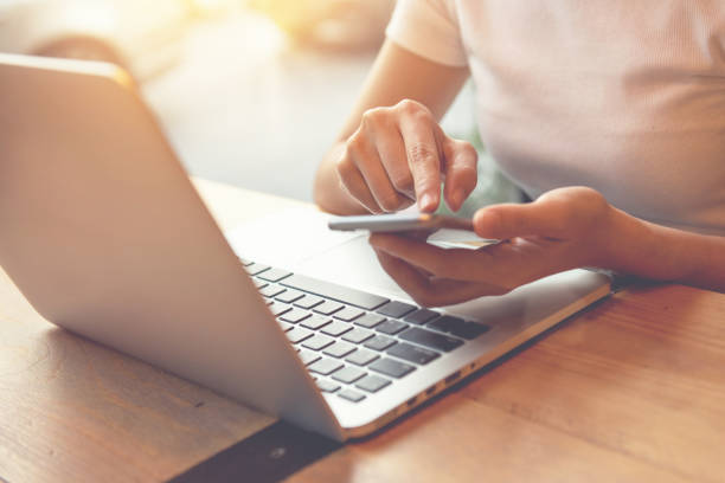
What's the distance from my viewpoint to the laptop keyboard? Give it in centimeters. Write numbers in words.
Ninety-three centimetres
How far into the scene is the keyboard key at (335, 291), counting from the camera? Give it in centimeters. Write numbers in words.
One hundred one centimetres
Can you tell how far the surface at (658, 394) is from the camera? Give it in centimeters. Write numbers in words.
Eighty-five centimetres
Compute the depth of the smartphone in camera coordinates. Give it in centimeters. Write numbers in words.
Eighty-five centimetres
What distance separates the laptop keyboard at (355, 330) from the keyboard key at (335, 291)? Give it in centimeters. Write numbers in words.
Eight centimetres
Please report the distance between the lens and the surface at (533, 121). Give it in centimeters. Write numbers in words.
One hundred thirty-one centimetres
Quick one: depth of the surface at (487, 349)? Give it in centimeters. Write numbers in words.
Eighty-nine centimetres
